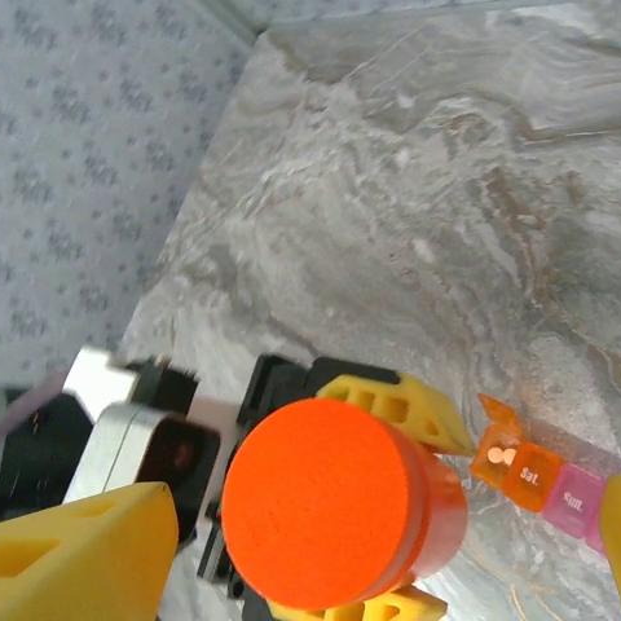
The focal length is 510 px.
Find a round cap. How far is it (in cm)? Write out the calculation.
Pixel: (324, 492)
Endpoints: (226, 477), (419, 535)
Size in pixels = sqrt((419 - 226)^2 + (535 - 477)^2) = 202 px
Real size: about 5.1 cm
Distance = focal length * real size / size in pixels = 510 * 5.1 / 202 = 12.9 cm
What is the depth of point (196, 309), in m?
0.639
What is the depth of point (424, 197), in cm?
47.9
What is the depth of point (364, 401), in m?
0.198
